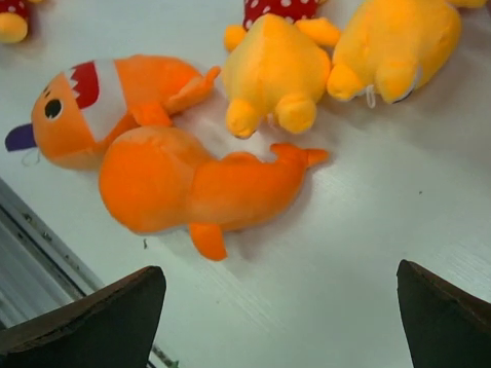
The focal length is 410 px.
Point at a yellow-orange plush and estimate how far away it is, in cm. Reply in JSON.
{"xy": [402, 35], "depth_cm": 33.3}
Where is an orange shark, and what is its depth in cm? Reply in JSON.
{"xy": [162, 182], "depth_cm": 36.9}
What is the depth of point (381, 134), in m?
0.41
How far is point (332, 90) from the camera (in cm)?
38.2
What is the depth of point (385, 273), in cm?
39.6
